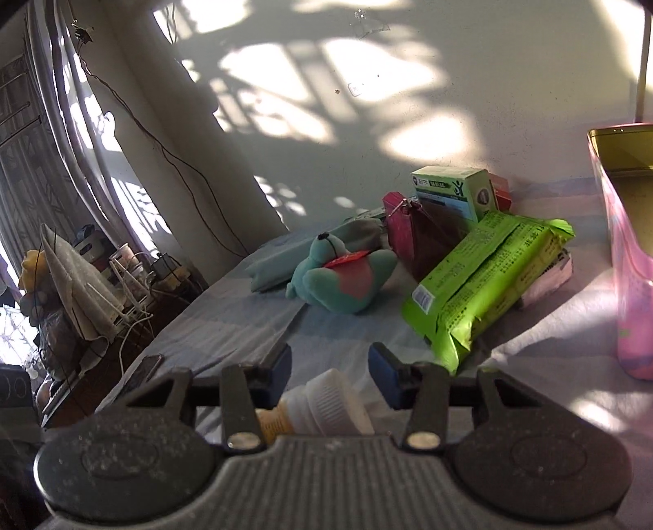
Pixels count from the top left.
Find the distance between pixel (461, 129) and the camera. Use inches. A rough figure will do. 14
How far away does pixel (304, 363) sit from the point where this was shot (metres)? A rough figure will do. 0.27
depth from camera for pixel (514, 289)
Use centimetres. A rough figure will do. 17
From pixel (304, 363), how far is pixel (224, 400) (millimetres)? 198
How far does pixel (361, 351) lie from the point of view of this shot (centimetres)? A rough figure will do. 24
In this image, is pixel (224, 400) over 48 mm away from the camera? Yes
